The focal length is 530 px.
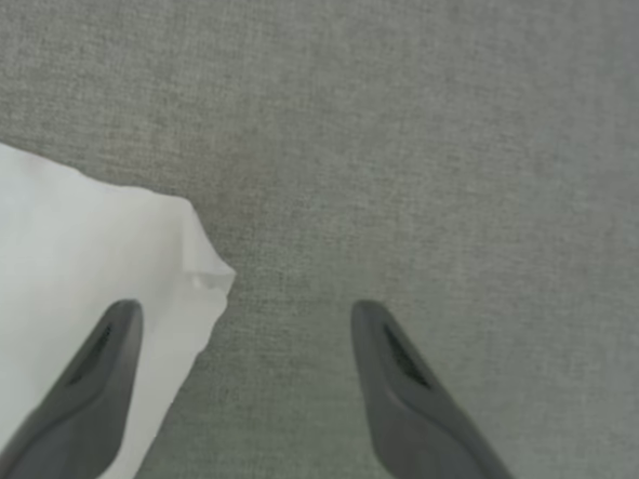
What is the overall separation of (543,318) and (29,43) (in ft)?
0.609

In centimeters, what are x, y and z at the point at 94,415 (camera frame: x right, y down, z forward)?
(-3.4, 2.7, 7.5)

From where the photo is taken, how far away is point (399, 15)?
185 mm

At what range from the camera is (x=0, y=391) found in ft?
0.389

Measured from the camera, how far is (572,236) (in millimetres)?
206

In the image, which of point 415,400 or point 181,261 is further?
point 181,261

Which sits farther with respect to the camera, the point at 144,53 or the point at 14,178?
the point at 144,53

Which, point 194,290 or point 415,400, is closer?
point 415,400

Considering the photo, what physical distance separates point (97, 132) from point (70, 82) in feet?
0.050

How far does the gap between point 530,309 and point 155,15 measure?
0.509 feet

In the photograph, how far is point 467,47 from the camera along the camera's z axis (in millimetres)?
195

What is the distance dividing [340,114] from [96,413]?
123mm

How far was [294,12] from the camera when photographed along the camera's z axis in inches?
6.66

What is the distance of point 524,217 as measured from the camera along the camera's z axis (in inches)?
7.74

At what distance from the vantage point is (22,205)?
12.7cm

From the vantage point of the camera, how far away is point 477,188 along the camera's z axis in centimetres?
19.0

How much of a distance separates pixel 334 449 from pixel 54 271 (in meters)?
0.097

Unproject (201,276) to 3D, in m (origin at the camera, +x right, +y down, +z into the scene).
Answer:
(-0.033, 0.010, 0.147)

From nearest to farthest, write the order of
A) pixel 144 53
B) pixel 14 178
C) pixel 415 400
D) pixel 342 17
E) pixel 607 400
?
pixel 415 400, pixel 14 178, pixel 144 53, pixel 342 17, pixel 607 400

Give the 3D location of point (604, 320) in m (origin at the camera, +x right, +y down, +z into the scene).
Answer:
(0.105, 0.031, 0.209)

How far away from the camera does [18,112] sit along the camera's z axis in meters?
0.132

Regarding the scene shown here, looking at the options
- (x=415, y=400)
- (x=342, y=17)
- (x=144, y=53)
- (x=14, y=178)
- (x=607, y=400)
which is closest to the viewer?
(x=415, y=400)

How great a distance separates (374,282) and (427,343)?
2.7 cm
